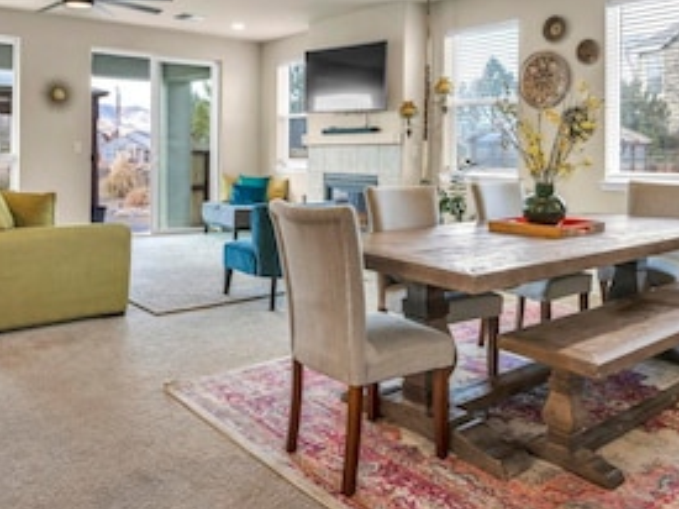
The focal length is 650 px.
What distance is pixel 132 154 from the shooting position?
26.0 ft

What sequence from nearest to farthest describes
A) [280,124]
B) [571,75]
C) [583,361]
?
[583,361] → [571,75] → [280,124]

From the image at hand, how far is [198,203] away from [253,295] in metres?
3.96

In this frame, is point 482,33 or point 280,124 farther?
point 280,124

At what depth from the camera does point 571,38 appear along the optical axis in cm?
498

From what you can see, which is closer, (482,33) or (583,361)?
(583,361)

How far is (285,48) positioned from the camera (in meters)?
8.27

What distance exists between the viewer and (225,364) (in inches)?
137

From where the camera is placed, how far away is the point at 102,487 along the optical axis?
2.29 meters

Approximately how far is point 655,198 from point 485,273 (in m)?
2.35

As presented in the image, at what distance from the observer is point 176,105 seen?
818 centimetres

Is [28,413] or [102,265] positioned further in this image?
[102,265]

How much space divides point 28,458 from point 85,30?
5.88 meters

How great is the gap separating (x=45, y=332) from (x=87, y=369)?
77 cm

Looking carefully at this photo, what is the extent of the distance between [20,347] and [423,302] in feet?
7.57

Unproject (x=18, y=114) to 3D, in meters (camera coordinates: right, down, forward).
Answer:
(-3.45, -1.52, 6.78)

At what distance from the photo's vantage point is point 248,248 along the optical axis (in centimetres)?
457

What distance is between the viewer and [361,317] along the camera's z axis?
2.18m

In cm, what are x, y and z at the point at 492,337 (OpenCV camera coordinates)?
(72, 36, 321)

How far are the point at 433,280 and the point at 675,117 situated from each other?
3.25 metres

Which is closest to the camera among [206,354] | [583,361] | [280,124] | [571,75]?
[583,361]

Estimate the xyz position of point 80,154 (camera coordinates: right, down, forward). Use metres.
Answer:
(-2.95, -1.16, 7.26)

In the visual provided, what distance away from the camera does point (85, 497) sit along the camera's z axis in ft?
7.32
